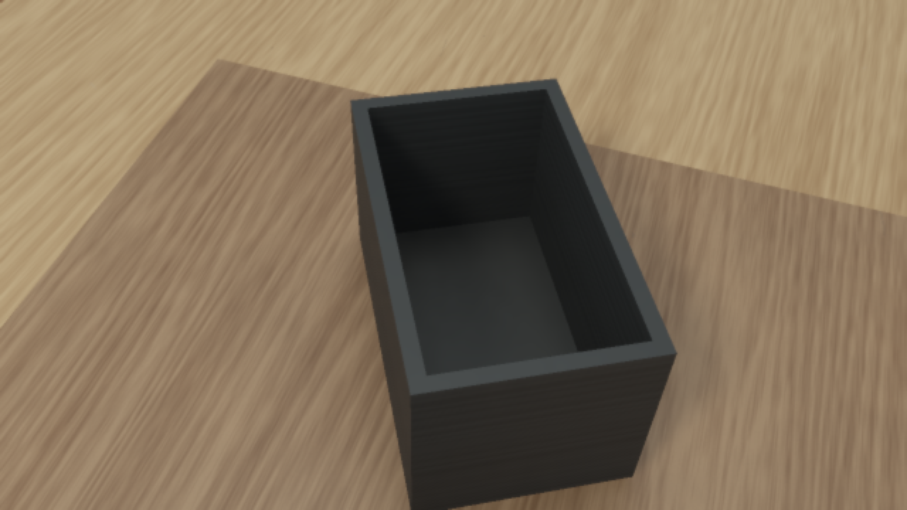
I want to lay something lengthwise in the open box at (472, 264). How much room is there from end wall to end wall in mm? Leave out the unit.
119
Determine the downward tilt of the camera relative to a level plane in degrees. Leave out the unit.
49
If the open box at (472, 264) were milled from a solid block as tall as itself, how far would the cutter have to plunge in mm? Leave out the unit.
70
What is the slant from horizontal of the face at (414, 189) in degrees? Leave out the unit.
90
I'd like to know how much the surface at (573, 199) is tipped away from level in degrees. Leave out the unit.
90
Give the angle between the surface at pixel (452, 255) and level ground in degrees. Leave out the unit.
0
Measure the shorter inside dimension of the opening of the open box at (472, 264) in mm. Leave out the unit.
68
